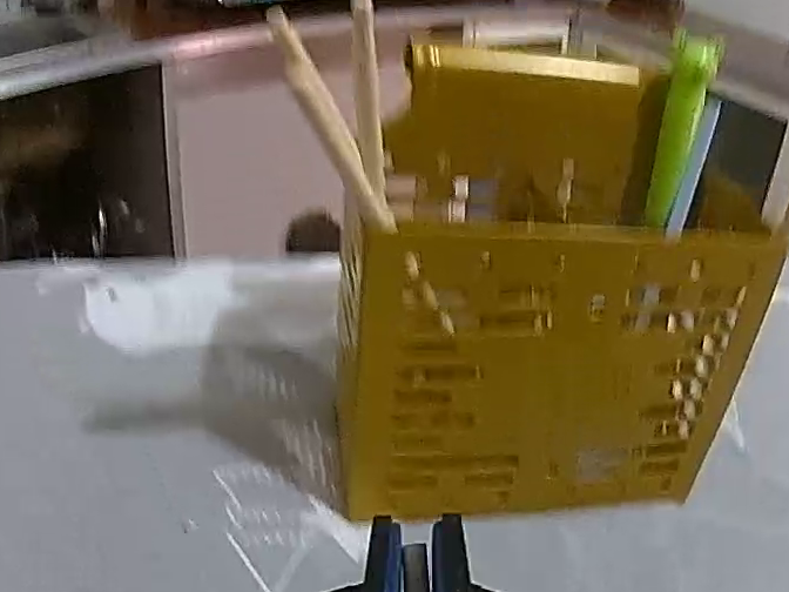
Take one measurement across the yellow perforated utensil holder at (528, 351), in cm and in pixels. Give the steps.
Actual size ≈ 18.1 cm
Opposite edges: (550, 509), (574, 59)
Size in the image = √((574 - 550)² + (509 - 59)²) = 451 px
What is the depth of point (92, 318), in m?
0.36
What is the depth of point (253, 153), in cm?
112.5
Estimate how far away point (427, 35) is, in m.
1.25
